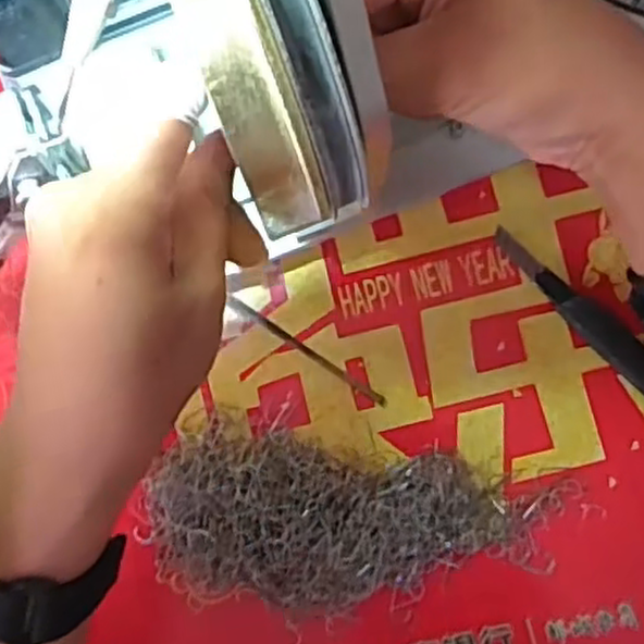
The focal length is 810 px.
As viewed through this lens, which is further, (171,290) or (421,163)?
(421,163)

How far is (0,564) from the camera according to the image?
0.283 metres

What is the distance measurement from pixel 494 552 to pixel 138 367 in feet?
0.741

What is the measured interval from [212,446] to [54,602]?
14.2 centimetres

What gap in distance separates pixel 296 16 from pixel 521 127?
0.097 metres

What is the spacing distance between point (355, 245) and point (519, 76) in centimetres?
17.3

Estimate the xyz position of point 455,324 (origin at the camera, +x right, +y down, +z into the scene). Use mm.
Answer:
(69, 1, 424)

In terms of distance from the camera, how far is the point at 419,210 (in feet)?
1.438

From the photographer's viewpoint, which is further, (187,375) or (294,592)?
(294,592)

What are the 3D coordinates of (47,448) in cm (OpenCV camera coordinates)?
(-9.3, 4.3, 27.4)

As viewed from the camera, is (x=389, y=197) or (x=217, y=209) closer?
(x=217, y=209)

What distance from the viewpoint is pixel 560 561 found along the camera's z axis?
1.328ft

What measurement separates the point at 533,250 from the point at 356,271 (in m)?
0.092

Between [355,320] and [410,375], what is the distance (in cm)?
4.1

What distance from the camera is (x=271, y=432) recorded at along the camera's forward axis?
1.383 ft

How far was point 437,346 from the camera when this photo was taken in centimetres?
42.4

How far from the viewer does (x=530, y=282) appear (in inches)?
16.67

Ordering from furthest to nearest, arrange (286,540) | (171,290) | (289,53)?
(286,540) > (171,290) > (289,53)

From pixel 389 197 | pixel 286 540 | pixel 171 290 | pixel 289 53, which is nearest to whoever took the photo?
pixel 289 53

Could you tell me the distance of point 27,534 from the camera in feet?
0.919

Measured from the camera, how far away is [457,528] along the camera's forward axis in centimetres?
40.4

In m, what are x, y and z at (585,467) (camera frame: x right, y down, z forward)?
(0.134, 0.074, 0.413)

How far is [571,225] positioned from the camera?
42.9 cm
